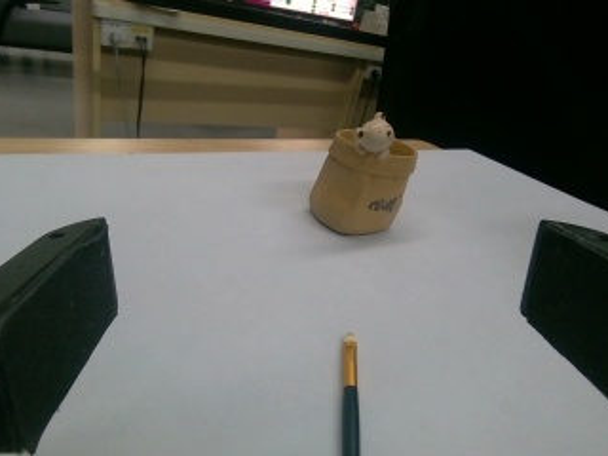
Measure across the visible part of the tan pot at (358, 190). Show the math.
Physical span ~ 7.6 cm
Edge pixels: (321, 169), (401, 198)
Span in pixels = sqrt((401 - 321)**2 + (198 - 169)**2) = 85 px
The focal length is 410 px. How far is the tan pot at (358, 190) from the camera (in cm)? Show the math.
Distance from the camera = focal length * physical span / span in pixels = 410 * 7.6 / 85 = 36.7 cm
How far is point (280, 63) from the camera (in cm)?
174.2
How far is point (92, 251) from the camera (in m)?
0.083
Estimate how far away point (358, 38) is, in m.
1.495
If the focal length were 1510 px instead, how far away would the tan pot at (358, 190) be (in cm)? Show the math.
Distance from the camera = focal length * physical span / span in pixels = 1510 * 7.6 / 85 = 135.0 cm
